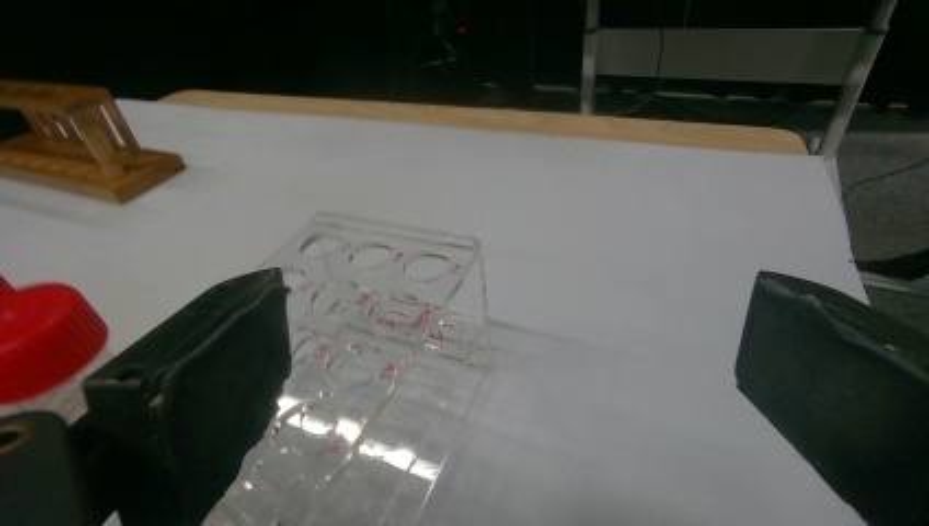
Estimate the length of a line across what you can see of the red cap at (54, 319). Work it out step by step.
True size ~ 1.9 cm
Opposite edges: (54, 283), (54, 386)
Size in pixels = 386 - 283 = 103 px
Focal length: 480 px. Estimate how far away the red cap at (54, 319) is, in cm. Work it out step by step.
Distance from the camera = focal length * true size / size in pixels = 480 * 1.9 / 103 = 8.9 cm
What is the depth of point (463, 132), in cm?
43.7
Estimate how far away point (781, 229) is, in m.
0.281
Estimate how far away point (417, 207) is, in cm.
34.2
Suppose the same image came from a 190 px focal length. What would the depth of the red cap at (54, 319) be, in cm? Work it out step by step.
Distance from the camera = focal length * true size / size in pixels = 190 * 1.9 / 103 = 3.5 cm
